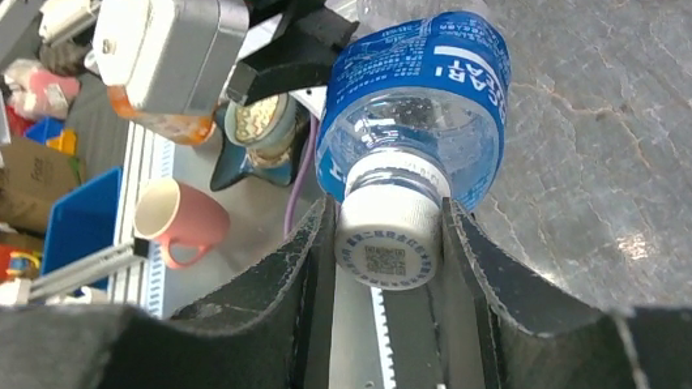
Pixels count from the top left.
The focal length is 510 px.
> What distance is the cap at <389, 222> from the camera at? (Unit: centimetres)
12.7
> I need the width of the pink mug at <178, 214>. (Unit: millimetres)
118
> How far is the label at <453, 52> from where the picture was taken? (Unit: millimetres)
172
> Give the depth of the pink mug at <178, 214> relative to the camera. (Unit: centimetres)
63.3
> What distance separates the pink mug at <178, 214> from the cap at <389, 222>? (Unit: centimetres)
57.9
